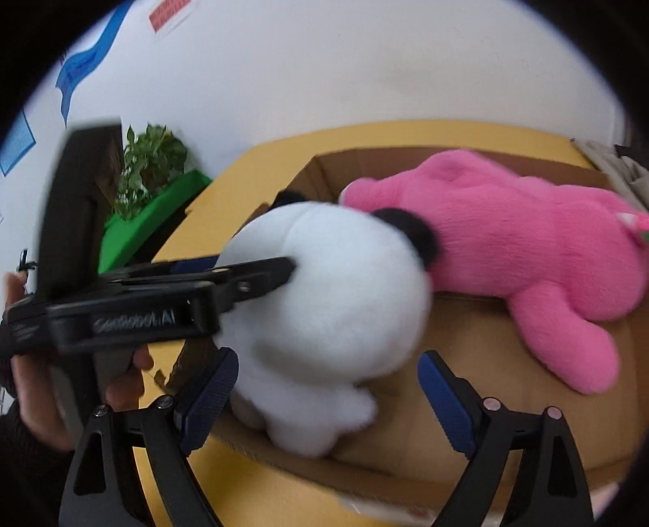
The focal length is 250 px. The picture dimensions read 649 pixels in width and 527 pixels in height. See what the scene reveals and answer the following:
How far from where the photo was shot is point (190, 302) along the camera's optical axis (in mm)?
80

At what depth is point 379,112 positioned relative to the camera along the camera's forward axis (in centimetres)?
60.0

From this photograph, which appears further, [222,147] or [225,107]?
[222,147]

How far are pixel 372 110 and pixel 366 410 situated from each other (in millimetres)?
748

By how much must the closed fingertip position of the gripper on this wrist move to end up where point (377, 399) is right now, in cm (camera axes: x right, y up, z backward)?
(4.1, -6.1, -5.2)

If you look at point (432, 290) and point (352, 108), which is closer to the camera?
point (432, 290)

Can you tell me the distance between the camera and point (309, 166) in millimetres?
307

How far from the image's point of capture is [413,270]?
13.0cm

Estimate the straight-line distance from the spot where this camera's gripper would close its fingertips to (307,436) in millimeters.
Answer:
69

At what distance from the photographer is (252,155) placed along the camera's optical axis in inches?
28.80

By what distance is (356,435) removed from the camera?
0.167m

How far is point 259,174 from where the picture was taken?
1.913ft

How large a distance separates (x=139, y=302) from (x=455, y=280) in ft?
0.646

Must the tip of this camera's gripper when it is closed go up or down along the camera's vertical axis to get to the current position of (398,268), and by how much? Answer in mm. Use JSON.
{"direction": "up", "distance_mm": 42}

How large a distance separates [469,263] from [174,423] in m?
0.194

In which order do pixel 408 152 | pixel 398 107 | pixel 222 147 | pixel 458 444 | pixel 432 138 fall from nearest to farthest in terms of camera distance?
pixel 458 444 < pixel 408 152 < pixel 432 138 < pixel 398 107 < pixel 222 147

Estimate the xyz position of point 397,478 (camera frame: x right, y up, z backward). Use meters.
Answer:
(0.052, -0.145, -0.131)

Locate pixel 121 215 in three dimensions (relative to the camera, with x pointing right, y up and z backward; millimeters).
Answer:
(-955, 293, -840)

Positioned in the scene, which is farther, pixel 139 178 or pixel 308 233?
pixel 139 178

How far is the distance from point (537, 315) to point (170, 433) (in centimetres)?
22.7

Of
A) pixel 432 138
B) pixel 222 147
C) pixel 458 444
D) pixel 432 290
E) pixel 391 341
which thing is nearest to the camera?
pixel 458 444

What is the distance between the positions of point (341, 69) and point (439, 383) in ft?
2.506

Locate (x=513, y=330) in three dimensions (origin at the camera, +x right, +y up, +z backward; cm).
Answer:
(17.0, -4.7, -17.4)

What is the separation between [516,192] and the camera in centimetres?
14.3

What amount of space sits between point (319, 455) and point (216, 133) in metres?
1.038

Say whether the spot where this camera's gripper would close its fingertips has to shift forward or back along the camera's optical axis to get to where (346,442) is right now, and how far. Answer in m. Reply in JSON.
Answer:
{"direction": "forward", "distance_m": 0.036}

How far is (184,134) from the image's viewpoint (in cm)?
81.3
